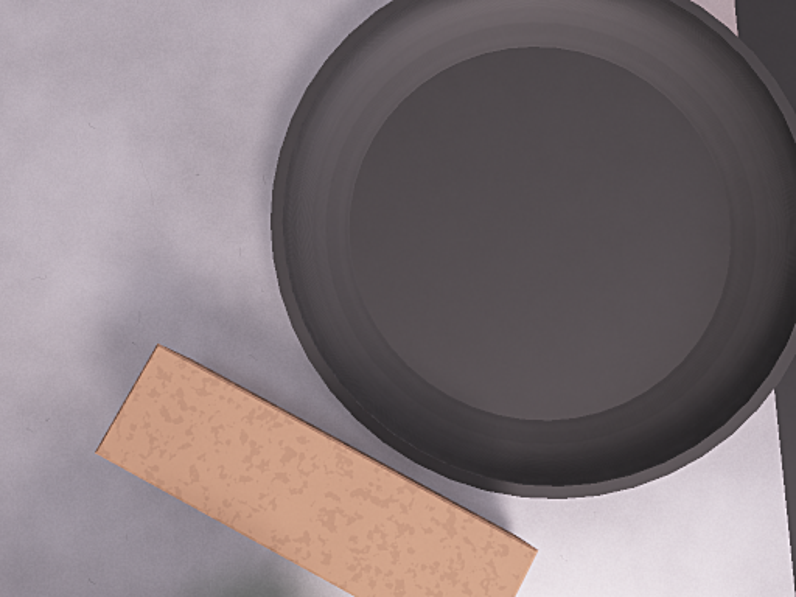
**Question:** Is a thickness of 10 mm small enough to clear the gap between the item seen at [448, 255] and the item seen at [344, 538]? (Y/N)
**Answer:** N.

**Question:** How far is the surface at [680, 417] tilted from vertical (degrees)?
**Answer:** Approximately 61 degrees.

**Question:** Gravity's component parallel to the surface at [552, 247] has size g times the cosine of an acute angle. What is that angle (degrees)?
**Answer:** Approximately 90 degrees.

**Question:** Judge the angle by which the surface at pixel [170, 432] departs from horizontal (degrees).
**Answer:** Approximately 0 degrees.

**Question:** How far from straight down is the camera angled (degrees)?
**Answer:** Approximately 9 degrees.

